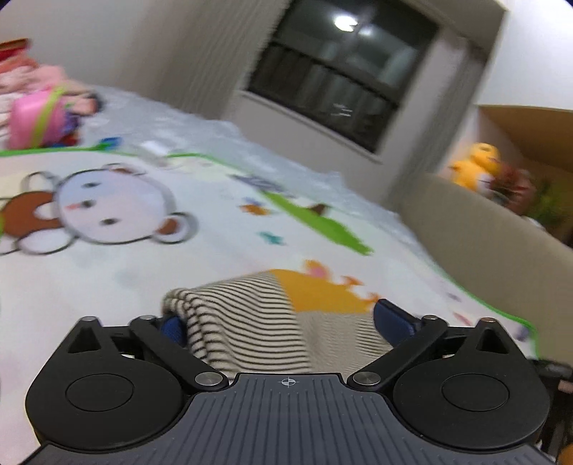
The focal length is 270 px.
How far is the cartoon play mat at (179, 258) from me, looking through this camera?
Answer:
26.8 cm
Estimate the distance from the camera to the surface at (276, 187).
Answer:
68.8 cm
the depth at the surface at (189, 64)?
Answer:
170.0 cm
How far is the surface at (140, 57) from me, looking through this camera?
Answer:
128.6 cm
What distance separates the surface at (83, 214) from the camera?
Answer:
23.8 cm
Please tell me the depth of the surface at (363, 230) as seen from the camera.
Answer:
70.5 cm
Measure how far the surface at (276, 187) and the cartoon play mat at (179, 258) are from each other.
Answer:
45.6 cm
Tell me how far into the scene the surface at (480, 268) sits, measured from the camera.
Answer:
72.1 cm
